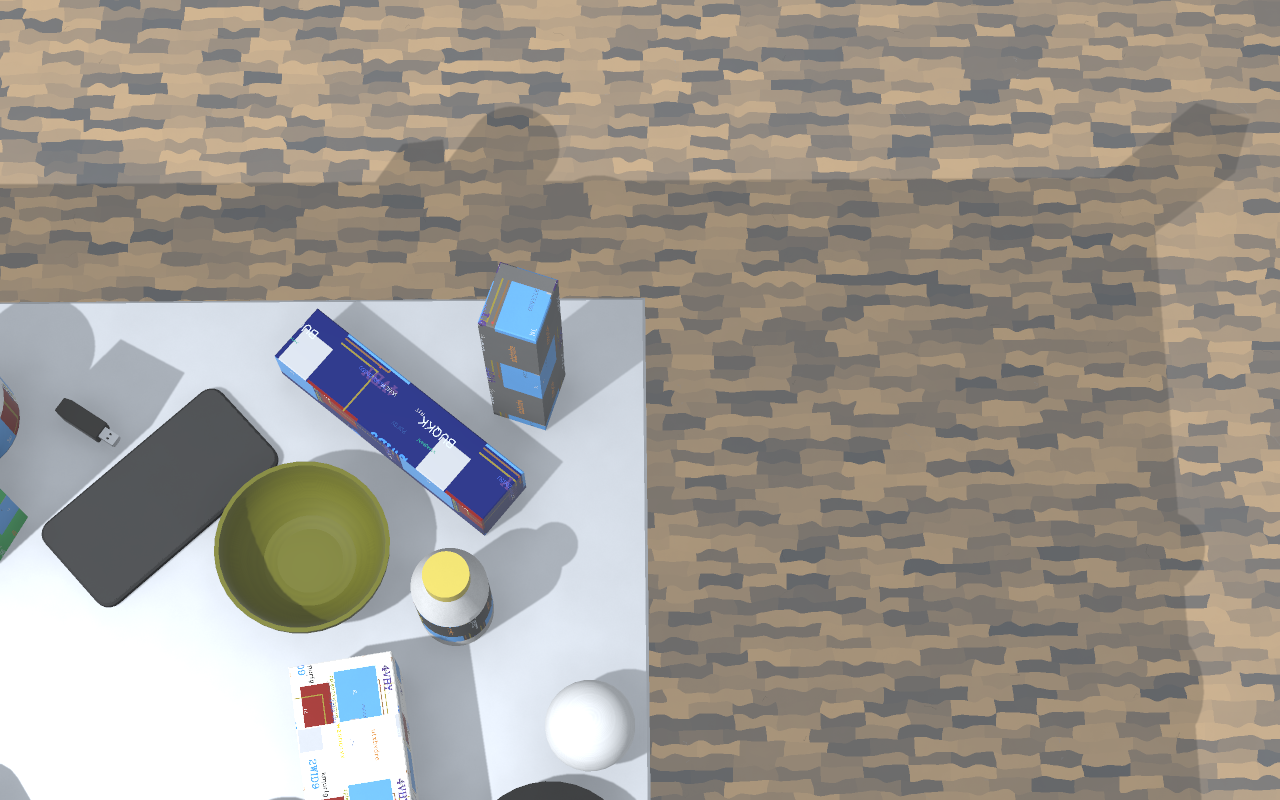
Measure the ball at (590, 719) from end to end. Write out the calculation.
True size ≈ 5.7 cm
Edge pixels: (590, 680), (590, 770)
Size in pixels = 770 - 680 = 90 px
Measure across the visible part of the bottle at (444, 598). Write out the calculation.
True size ≈ 4.8 cm
Edge pixels: (415, 606), (489, 587)
Size in pixels = sqrt((489 - 415)^2 + (606 - 587)^2) = 76 px
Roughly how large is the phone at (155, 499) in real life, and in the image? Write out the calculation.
True size ≈ 15.5 cm
Edge pixels: (71, 572), (247, 421)
Size in pixels = sqrt((247 - 71)^2 + (572 - 421)^2) = 232 px
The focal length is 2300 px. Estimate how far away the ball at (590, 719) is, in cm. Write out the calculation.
Depth = focal length * true size / size in pixels = 2300 * 5.7 / 90 = 145.7 cm
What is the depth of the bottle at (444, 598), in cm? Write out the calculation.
Depth = focal length * true size / size in pixels = 2300 * 4.8 / 76 = 145.3 cm
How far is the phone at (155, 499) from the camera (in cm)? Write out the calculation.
Depth = focal length * true size / size in pixels = 2300 * 15.5 / 232 = 153.7 cm
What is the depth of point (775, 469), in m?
2.51
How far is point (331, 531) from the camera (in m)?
1.56
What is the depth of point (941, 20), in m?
2.67
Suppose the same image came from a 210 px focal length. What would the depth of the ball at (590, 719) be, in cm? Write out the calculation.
Depth = focal length * true size / size in pixels = 210 * 5.7 / 90 = 13.3 cm
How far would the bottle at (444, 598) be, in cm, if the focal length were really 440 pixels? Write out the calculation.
Depth = focal length * true size / size in pixels = 440 * 4.8 / 76 = 27.8 cm
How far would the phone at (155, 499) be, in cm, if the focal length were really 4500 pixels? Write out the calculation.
Depth = focal length * true size / size in pixels = 4500 * 15.5 / 232 = 300.6 cm
